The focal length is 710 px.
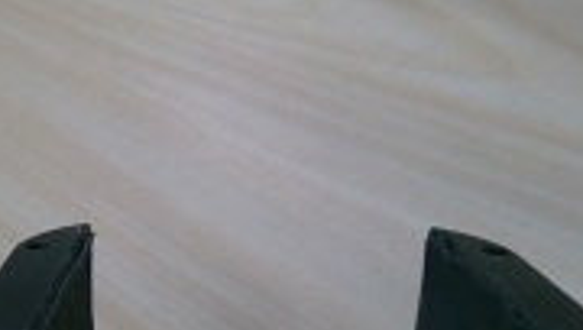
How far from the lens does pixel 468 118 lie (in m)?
0.178

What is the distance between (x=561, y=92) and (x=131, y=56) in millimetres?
114

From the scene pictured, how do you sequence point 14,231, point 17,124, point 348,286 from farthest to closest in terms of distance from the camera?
1. point 17,124
2. point 14,231
3. point 348,286

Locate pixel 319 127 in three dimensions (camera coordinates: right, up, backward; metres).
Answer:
(0.006, 0.009, -0.183)

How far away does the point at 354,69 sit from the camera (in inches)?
7.52

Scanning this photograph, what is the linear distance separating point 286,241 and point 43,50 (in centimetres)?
10.4

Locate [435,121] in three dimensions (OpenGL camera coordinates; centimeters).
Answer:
(3.4, 1.0, -17.9)

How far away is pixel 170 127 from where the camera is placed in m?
0.190

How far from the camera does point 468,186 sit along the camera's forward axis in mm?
168

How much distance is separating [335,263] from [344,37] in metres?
0.067

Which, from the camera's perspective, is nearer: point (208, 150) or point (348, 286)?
point (348, 286)

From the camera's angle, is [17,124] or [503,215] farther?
[17,124]

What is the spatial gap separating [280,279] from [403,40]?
7.4 cm

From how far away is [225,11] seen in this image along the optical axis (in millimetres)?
210

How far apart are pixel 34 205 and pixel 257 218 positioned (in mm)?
62

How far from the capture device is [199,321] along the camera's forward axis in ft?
0.519

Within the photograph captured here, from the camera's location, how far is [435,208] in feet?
0.545

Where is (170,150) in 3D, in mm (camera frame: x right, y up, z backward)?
(-33, 4, -186)

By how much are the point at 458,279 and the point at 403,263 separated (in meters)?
0.069

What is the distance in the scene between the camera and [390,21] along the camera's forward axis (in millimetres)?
198

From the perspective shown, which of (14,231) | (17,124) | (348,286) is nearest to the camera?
(348,286)

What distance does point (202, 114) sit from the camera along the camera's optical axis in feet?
0.625
